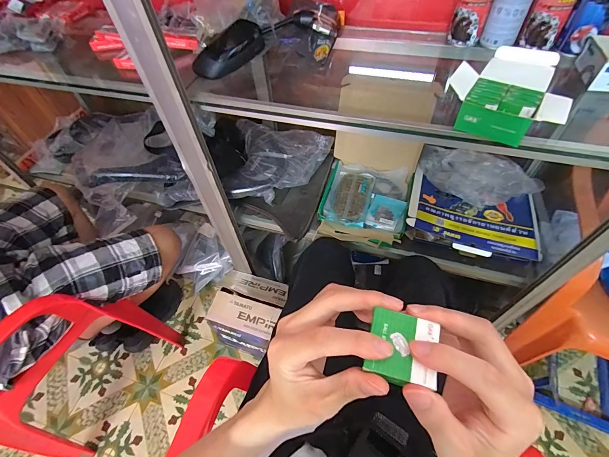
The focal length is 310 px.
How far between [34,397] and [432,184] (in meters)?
1.413

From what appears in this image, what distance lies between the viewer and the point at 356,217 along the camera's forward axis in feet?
2.691

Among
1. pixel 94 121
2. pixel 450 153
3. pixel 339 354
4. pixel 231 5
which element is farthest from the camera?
pixel 94 121

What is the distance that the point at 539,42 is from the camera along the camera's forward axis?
1.922ft

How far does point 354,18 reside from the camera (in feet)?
4.061

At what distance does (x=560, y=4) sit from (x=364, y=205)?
0.528 m

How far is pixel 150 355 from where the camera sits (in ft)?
3.579

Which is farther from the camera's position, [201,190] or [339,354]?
[201,190]

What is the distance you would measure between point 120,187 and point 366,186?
2.391 feet

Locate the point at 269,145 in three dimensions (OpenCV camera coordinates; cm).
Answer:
(-9.9, -23.7, 88.9)

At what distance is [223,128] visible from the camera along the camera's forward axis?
3.451 feet

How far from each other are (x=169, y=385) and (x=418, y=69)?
1199 mm

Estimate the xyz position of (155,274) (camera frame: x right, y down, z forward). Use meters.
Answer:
(-0.389, 0.119, 0.810)

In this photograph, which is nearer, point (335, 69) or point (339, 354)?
point (339, 354)

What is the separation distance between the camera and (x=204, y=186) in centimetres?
72.8

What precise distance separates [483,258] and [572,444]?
64.2 centimetres

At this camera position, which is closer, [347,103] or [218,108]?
[218,108]

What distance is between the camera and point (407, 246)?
2.581ft

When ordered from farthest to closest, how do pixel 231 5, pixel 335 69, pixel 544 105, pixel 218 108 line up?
pixel 335 69, pixel 231 5, pixel 218 108, pixel 544 105

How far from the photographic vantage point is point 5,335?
0.547m

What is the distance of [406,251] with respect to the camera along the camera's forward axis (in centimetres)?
79.4

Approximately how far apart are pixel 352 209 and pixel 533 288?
434 mm

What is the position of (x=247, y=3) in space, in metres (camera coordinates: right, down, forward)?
(-0.117, -0.463, 0.639)
